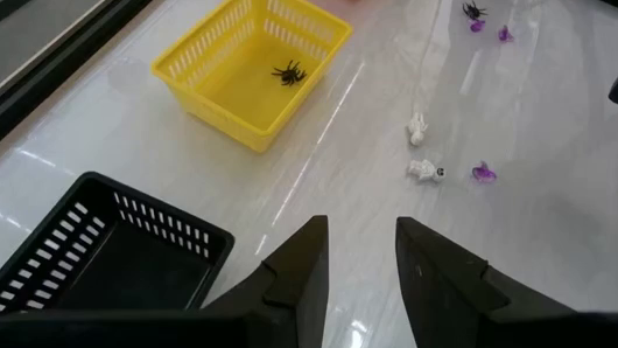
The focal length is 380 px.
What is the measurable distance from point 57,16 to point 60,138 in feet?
4.789

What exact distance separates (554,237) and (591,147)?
0.134 metres

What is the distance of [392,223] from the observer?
0.329 meters

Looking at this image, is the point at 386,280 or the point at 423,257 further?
the point at 386,280

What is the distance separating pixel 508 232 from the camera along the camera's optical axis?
33.9 centimetres

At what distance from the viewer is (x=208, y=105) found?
0.298m

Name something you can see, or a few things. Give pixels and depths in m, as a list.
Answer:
- black spider (289,72): 0.383 m
- yellow basket (227,117): 0.295 m
- black basket (92,259): 0.281 m

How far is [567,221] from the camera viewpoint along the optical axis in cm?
35.3

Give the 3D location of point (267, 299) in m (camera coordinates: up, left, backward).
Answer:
(-0.020, 0.007, -0.062)

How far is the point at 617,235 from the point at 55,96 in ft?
1.782

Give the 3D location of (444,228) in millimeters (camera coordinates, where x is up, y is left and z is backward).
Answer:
(-49, -122, -333)

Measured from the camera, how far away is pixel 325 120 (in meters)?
0.369

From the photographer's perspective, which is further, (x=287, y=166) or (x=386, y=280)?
(x=287, y=166)

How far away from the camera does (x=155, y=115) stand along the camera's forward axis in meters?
0.348

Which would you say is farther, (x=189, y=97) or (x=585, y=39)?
(x=585, y=39)

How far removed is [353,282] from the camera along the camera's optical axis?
0.302 meters

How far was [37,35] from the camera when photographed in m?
1.403

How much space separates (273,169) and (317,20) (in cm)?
15.2
